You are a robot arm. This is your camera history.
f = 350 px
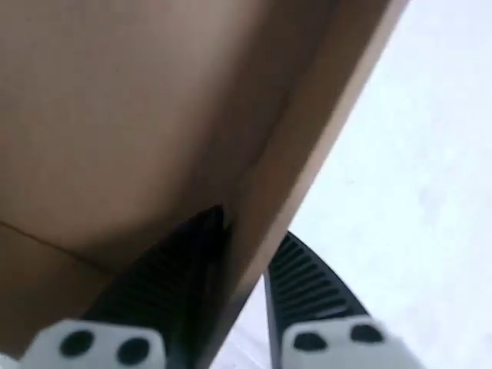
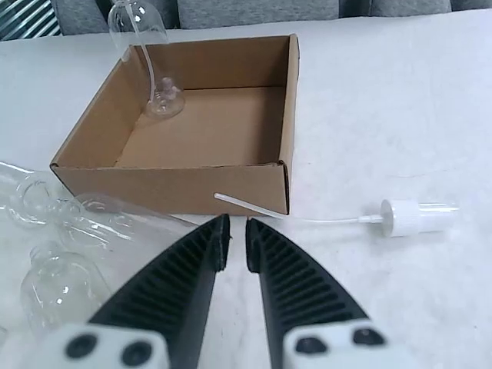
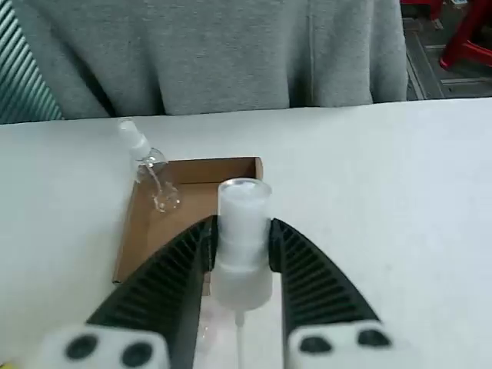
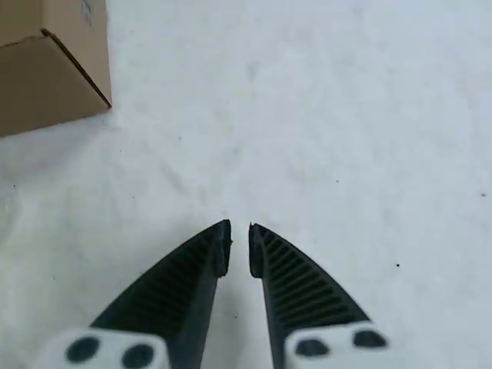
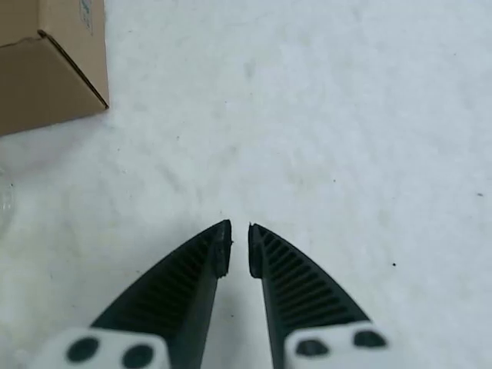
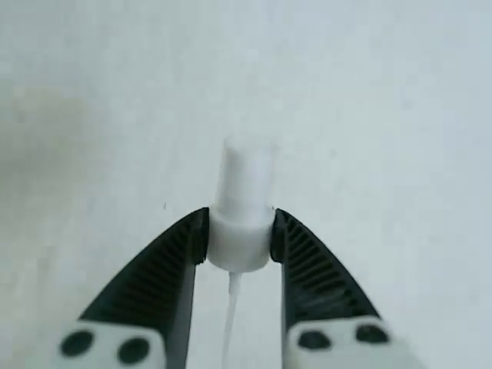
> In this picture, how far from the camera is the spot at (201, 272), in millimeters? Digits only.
255
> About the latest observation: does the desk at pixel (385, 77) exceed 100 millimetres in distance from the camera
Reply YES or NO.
YES
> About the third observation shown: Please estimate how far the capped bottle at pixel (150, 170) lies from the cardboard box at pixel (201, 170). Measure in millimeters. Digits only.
68
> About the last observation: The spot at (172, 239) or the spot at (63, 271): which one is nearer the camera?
spot at (172, 239)
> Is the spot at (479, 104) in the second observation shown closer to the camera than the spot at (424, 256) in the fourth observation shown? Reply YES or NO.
NO
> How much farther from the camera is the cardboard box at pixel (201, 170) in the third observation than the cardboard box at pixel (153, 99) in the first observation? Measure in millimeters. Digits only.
313
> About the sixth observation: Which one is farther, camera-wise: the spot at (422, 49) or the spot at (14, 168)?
spot at (422, 49)
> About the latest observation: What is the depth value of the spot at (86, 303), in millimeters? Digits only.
230
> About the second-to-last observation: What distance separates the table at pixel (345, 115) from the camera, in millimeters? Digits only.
176
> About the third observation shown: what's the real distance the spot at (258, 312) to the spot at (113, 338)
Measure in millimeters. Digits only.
325
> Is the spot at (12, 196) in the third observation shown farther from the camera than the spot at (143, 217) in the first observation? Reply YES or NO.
YES
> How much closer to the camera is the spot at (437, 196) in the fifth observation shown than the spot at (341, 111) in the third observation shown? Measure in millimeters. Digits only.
359
